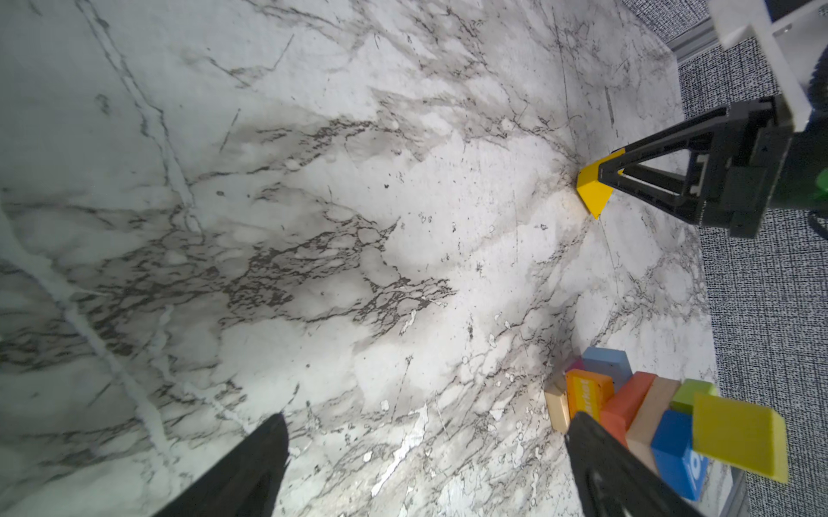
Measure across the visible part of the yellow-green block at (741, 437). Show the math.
Physical span ≈ 3.1 cm
Edge pixels: (732, 465), (752, 404)
Span in pixels = √((752 − 732)² + (465 − 404)²) = 64 px
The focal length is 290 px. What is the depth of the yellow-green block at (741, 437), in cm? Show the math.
Distance = focal length × physical span / span in pixels = 290 × 3.1 / 64 = 14.0 cm
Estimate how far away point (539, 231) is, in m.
0.24
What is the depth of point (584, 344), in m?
0.27
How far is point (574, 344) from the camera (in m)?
0.26
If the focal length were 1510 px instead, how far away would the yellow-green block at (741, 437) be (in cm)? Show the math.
Distance = focal length × physical span / span in pixels = 1510 × 3.1 / 64 = 73.1 cm
